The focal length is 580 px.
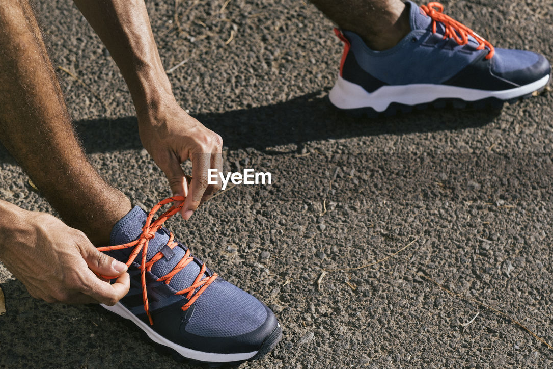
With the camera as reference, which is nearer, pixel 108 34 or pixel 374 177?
pixel 108 34

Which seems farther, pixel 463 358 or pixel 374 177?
pixel 374 177

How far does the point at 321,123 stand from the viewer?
2.46 metres

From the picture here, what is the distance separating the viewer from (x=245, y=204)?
2.21 meters

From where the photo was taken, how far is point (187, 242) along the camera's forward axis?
6.83 ft

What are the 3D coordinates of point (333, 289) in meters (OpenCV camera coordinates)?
(0.19, 0.35, 1.96)

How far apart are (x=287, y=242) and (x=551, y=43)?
1663 millimetres

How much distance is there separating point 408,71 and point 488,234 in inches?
29.1

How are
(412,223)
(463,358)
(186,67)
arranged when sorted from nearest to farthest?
1. (463,358)
2. (412,223)
3. (186,67)

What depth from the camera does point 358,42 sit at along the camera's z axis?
2331mm

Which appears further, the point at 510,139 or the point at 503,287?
the point at 510,139

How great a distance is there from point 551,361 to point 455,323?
0.30 meters

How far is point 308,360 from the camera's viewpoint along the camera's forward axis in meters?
1.80

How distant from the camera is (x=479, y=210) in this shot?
2176mm

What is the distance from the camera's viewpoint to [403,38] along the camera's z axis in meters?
2.33

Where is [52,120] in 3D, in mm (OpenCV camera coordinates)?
(-578, -165, 1523)

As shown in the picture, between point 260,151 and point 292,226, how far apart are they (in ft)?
1.25

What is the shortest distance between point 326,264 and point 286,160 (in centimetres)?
50

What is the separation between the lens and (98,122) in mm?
2430

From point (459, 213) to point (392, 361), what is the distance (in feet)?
2.16

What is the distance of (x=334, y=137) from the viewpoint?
2.41m

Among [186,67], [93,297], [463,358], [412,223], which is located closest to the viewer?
[93,297]

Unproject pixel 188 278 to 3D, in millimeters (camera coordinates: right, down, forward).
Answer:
(-264, 281, 1769)
